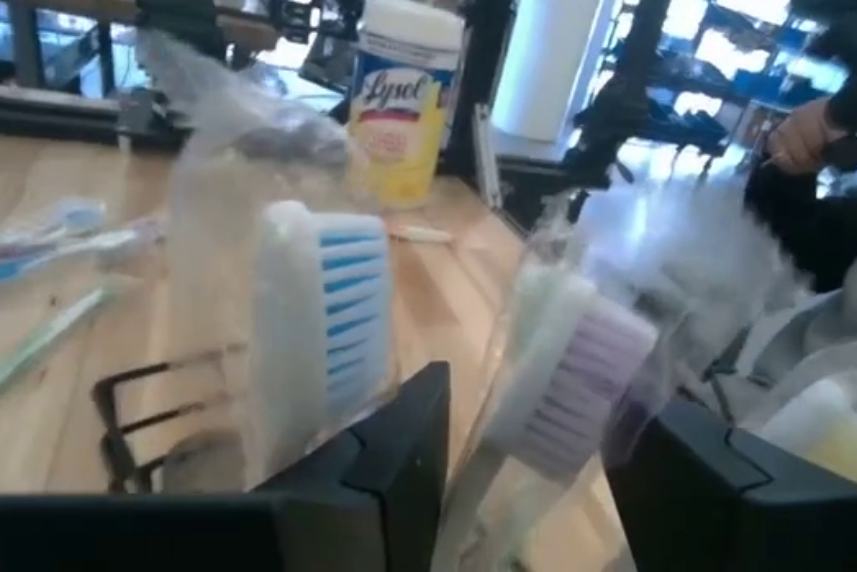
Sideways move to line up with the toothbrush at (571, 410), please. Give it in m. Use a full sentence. The lateral move that lines the hand up with the toothbrush at (571, 410) is 0.004 m right.
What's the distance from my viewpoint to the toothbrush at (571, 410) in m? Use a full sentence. From the lens, the toothbrush at (571, 410) is about 0.081 m away.
